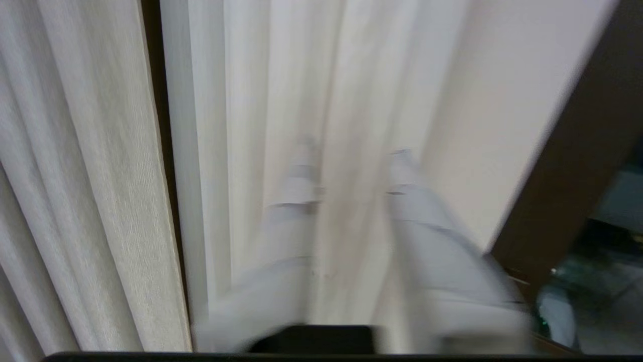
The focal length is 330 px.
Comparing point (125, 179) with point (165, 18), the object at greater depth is point (125, 179).
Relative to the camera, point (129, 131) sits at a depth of 32 cm.
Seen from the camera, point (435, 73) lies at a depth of 27 cm.
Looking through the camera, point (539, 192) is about 39 cm away.
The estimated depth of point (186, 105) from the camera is 31 cm.
